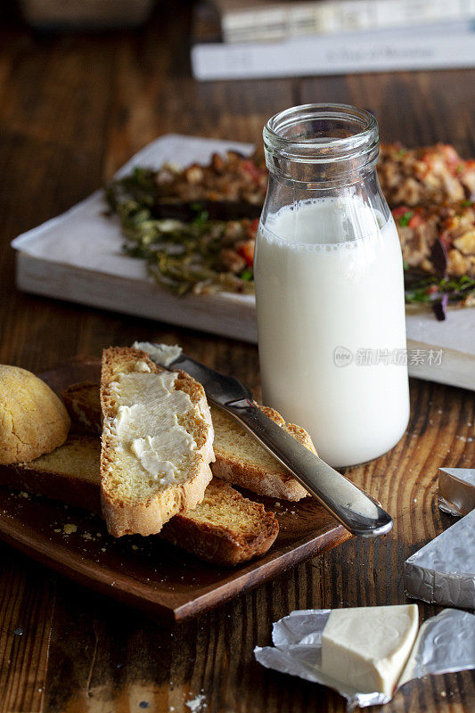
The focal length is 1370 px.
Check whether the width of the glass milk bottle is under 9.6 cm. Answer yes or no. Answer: Yes
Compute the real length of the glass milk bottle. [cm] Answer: 14.2
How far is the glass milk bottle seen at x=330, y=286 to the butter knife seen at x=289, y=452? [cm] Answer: 6.7
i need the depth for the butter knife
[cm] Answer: 52.1
